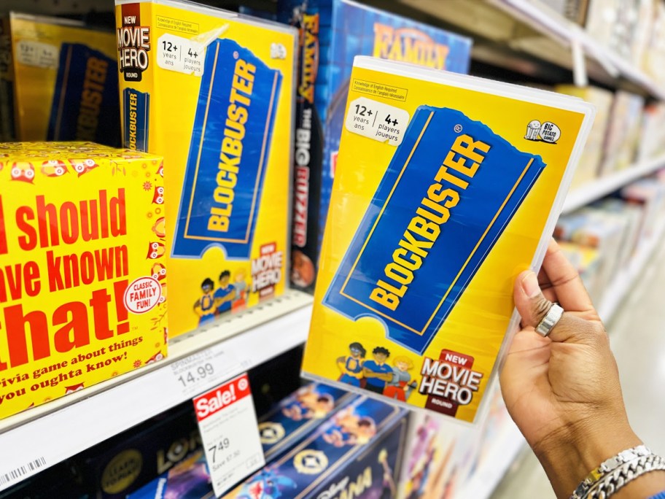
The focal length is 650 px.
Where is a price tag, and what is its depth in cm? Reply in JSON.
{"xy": [205, 370], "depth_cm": 49.8}
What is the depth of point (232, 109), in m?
0.495
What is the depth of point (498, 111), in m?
0.434
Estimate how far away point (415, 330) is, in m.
0.493
